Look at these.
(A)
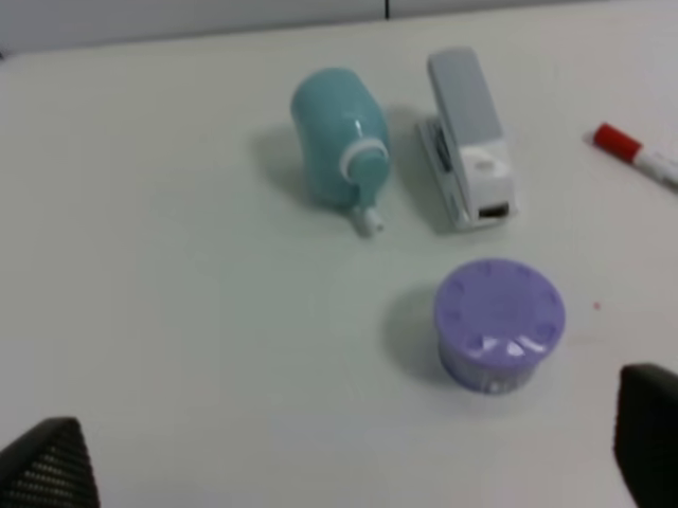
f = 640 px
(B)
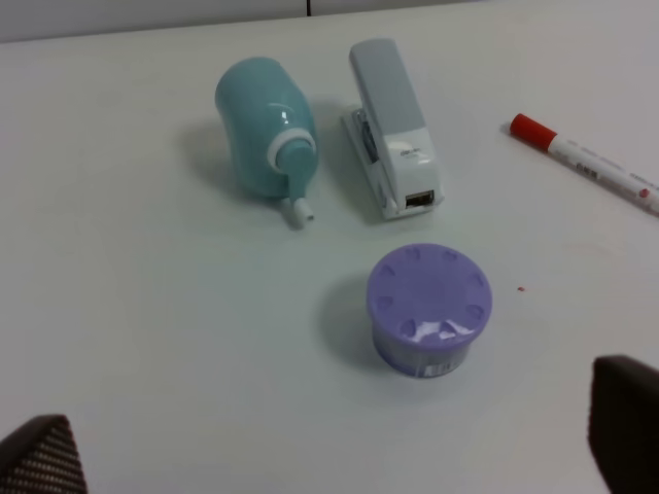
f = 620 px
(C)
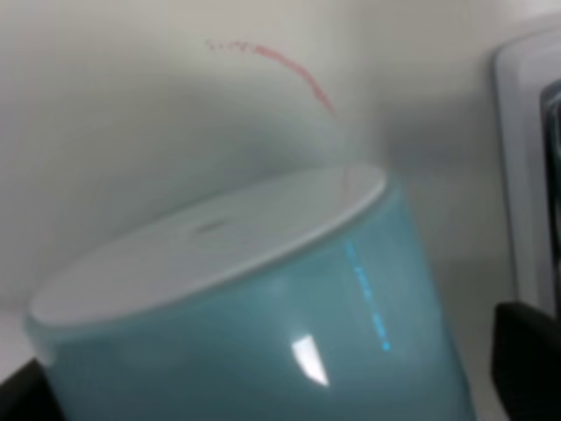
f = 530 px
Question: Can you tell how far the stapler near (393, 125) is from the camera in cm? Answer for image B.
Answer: approximately 44.2 cm

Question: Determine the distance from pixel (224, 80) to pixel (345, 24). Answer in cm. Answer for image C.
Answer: approximately 3.2 cm

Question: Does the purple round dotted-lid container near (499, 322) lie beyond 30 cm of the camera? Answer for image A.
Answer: yes

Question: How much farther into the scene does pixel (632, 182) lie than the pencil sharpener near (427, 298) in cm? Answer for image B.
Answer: approximately 11.6 cm

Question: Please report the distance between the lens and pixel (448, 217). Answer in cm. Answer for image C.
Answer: approximately 13.9 cm

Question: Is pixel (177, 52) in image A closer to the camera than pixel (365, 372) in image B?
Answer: no

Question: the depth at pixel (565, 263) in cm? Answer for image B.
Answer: approximately 44.9 cm

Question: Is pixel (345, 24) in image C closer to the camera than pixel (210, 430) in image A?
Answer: yes

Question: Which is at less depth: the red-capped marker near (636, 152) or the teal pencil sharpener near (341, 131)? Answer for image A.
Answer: the teal pencil sharpener

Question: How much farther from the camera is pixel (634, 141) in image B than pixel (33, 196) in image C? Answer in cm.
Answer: 39.6 cm

